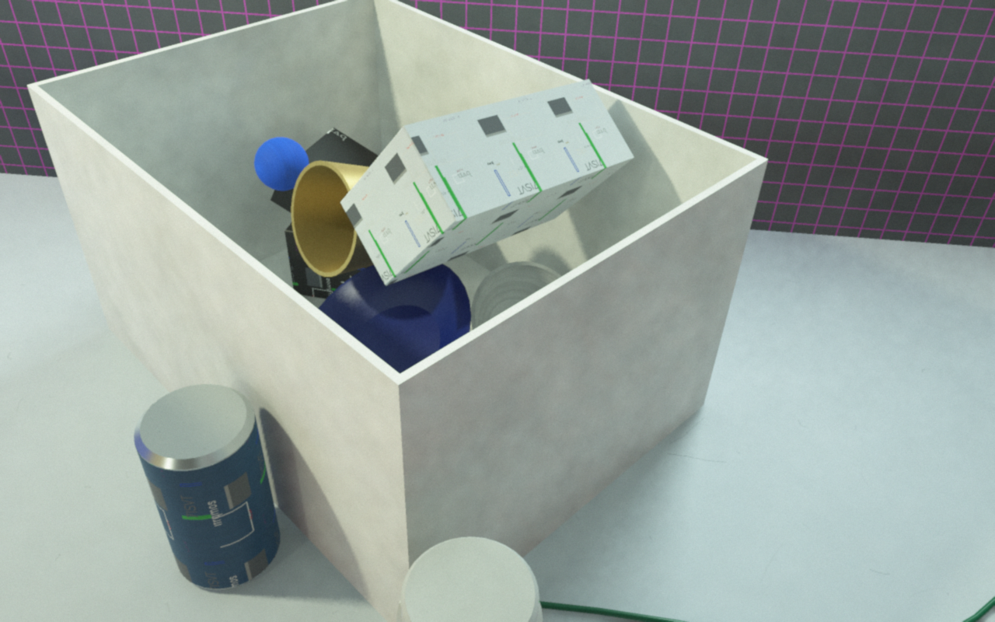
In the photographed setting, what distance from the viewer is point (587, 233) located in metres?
0.681

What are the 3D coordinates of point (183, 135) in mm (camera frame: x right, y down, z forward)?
(-251, -141, 683)

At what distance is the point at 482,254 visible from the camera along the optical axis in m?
0.798

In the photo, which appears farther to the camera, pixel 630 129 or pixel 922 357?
pixel 922 357

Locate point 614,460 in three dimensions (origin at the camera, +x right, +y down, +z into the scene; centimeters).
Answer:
(8.2, 10.5, 59.6)

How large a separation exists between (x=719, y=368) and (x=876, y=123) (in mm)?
478

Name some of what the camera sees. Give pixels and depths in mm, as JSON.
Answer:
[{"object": "box", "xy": [482, 176], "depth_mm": 496}]

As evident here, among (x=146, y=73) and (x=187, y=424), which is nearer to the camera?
(x=187, y=424)

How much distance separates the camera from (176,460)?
1.509 ft

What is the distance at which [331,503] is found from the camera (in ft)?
1.648

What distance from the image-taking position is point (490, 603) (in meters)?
0.381

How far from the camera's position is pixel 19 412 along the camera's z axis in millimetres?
647

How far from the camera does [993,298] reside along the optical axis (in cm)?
79.8

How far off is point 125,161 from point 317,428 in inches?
7.99

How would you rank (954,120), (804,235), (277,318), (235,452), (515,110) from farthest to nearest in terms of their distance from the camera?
1. (954,120)
2. (804,235)
3. (515,110)
4. (235,452)
5. (277,318)

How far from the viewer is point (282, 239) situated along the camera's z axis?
31.82 inches

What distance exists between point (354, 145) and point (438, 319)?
8.31 inches

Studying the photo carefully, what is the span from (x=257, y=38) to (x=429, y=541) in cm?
44.3
